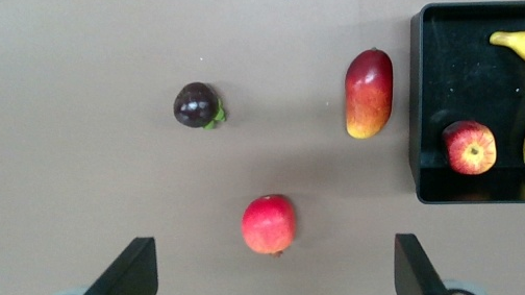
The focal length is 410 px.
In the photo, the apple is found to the right of the gripper.
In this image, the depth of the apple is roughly 0.511 m.
